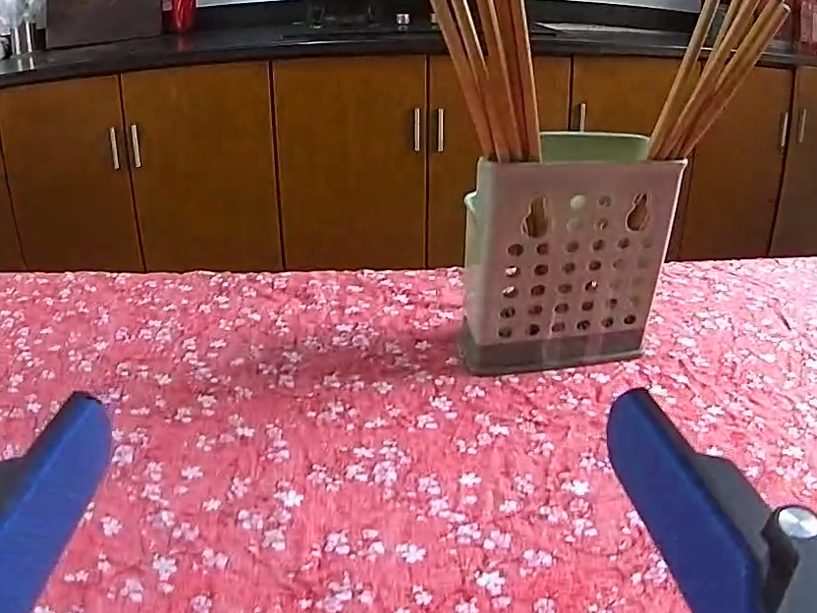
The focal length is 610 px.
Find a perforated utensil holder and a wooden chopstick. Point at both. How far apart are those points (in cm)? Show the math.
Perforated utensil holder: pixel (568, 235), depth ≈ 34.5 cm
Wooden chopstick: pixel (682, 84), depth ≈ 30.6 cm
Gap in the image plane ≈ 10.7 cm
Depth gap = 34.5 − 30.6 = 3.9 cm
Straight-line distance = √(gap in the image plane² + depth gap²) = √(10.7² + 3.9²) = 11.4 cm
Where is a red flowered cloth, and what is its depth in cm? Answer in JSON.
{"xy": [360, 589], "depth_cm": 22.9}
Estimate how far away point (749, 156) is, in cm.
155.7
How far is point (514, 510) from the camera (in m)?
0.270
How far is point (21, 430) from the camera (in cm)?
31.7
